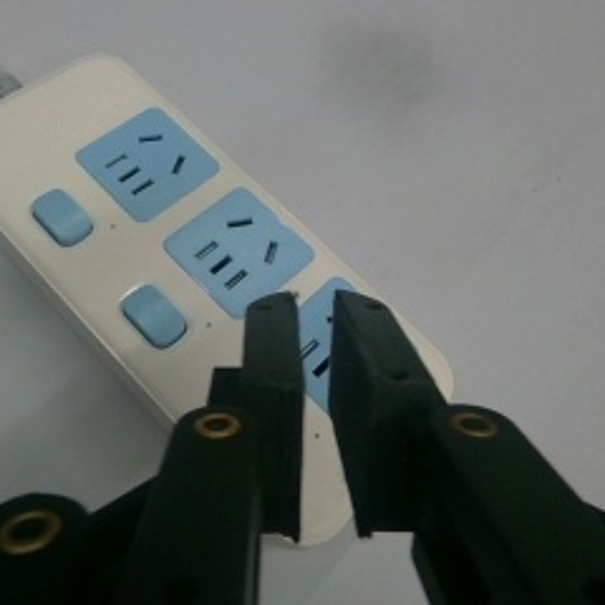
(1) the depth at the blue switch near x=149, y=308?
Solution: ~0.151 m
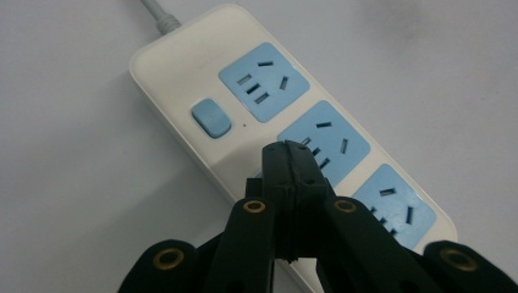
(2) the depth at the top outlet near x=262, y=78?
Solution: ~0.129 m
